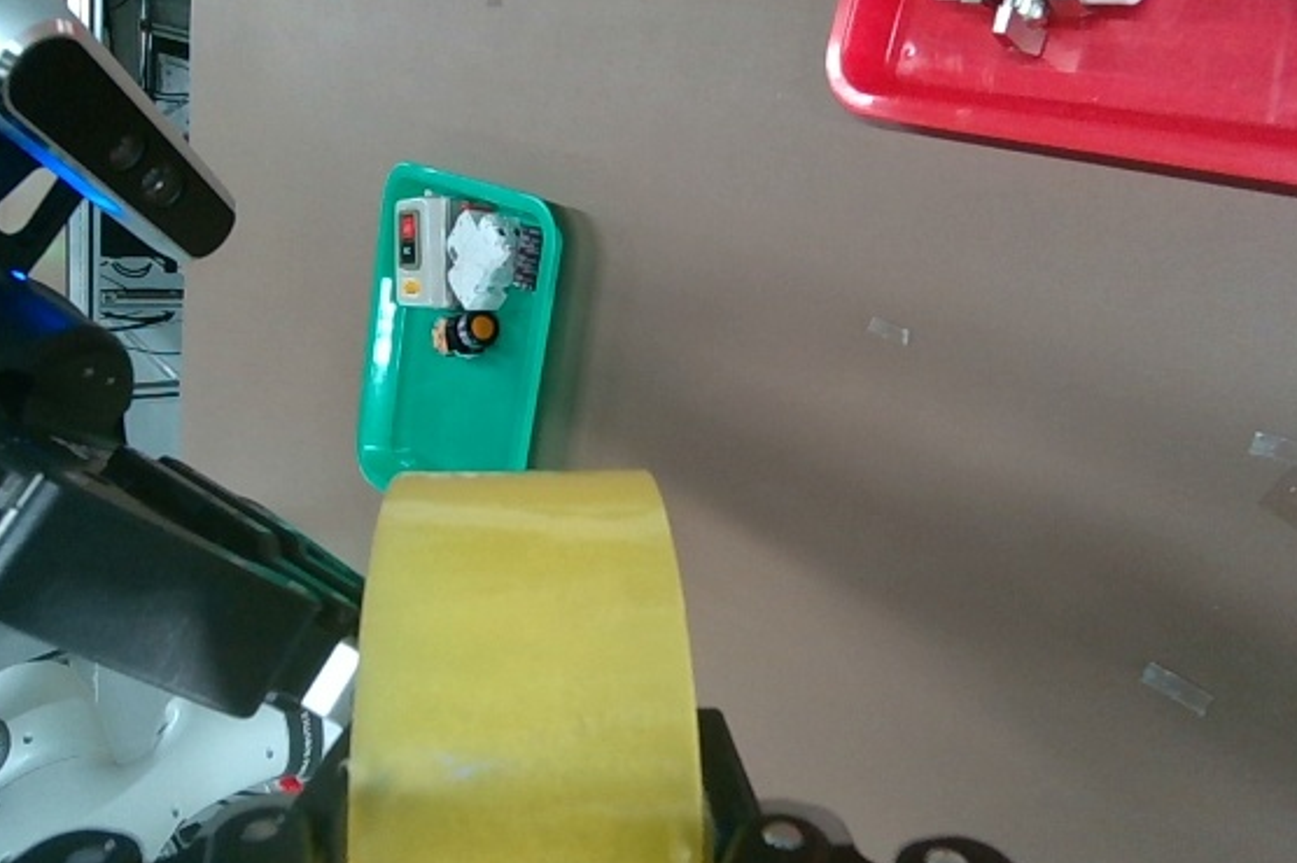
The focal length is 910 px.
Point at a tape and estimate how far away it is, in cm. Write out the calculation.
Pixel: (526, 819)
Opposite edges: (355, 727), (696, 727)
Size in pixels = 696 - 355 = 341 px
Actual size ~ 4.7 cm
Distance from the camera = focal length * actual size / size in pixels = 910 * 4.7 / 341 = 12.5 cm
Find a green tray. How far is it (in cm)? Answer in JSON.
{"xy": [439, 411], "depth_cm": 89.7}
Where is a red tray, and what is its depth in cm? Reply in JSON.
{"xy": [1216, 78], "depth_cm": 41.4}
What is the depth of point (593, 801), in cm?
12.0
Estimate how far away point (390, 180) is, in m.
0.88
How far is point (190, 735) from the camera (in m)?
0.84
